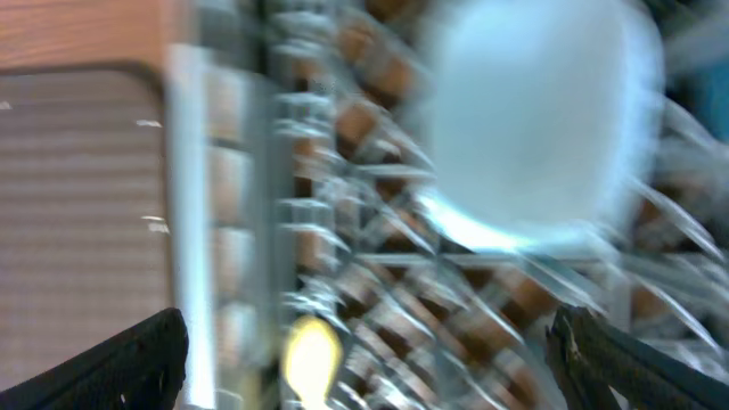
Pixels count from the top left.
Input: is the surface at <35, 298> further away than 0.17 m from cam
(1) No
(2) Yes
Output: 2
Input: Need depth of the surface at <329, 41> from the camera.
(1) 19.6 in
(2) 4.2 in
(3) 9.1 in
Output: 3
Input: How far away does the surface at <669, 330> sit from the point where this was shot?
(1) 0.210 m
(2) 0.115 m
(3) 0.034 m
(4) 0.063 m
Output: 1
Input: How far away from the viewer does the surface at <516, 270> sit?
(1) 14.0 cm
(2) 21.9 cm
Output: 2
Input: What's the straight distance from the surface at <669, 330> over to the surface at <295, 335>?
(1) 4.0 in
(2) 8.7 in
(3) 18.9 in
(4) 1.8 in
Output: 2
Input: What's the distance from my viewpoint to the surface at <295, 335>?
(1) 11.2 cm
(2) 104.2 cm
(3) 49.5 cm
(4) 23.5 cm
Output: 4
